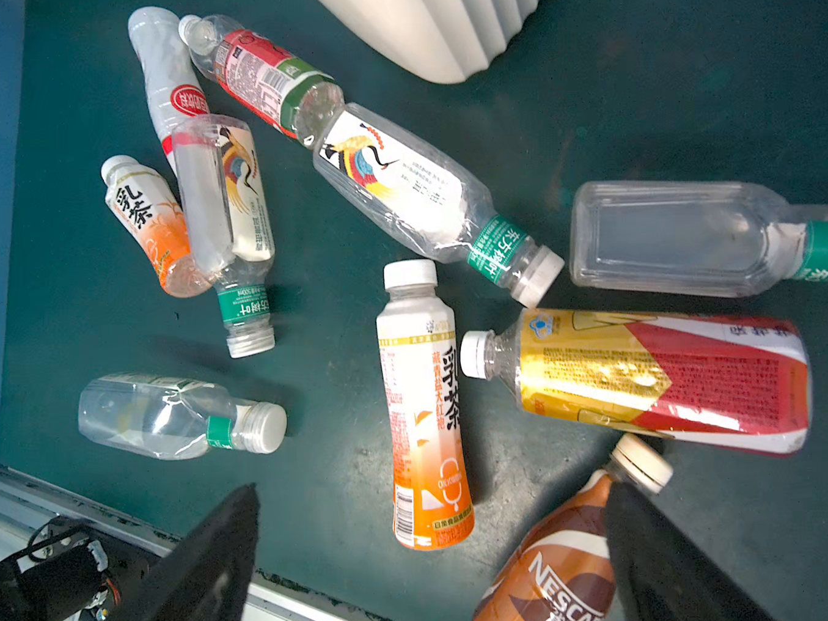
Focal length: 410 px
(1) To pan the camera from the brown Nescafe bottle at [545, 604] toward the white-capped orange bottle at [415, 324], which way should it not turn, left or right?
Solution: right
(2) Is the brown Nescafe bottle at [545, 604] closer to the image's right edge than to its left edge?
Solution: yes
